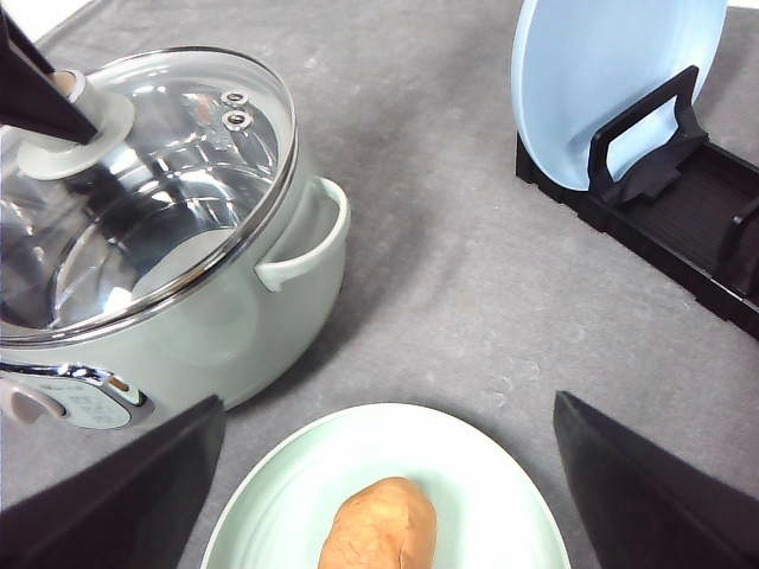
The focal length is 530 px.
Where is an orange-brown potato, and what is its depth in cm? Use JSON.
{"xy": [386, 524], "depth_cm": 26.9}
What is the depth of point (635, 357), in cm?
35.5
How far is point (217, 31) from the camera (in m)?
0.688
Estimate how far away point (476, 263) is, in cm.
41.8
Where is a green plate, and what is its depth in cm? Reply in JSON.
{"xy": [496, 522], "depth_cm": 30.7}
